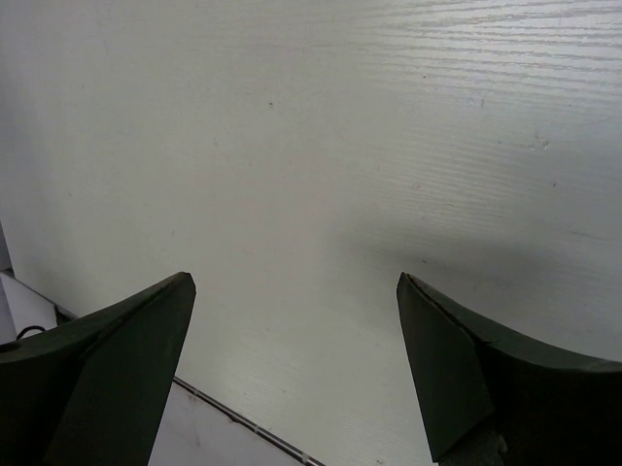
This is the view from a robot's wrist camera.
Question: Where in the image do you see the bare table, and how far from the camera (in mm)?
Answer: (321, 136), 276 millimeters

Question: How much distance separates the camera from the point at (342, 166) in mm? Leave out the unit.
Answer: 274

Question: distance between the point at (222, 400) and the point at (298, 267) in mm? Leave out the unit.
Answer: 228

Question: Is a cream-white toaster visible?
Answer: Nope.

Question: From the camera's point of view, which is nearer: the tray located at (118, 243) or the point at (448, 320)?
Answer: Tray not visible.

